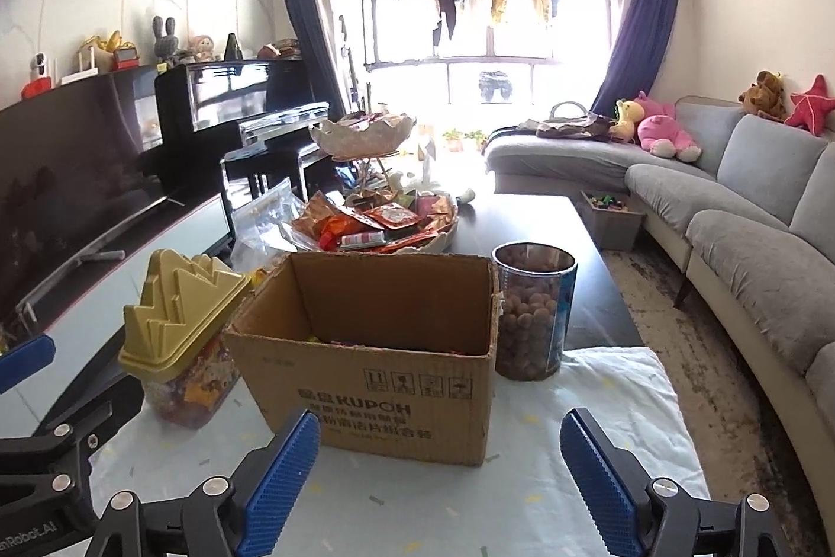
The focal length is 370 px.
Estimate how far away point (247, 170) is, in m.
1.888
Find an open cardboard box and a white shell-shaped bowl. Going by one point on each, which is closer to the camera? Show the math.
Open cardboard box: pixel (376, 364), depth ≈ 25.8 cm
White shell-shaped bowl: pixel (376, 225), depth ≈ 55.9 cm
Depths: 25.8 < 55.9
Closer: open cardboard box
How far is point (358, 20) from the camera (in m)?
3.064
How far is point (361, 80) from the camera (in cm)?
345.6
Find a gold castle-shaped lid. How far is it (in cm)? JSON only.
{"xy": [181, 311], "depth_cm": 35.0}
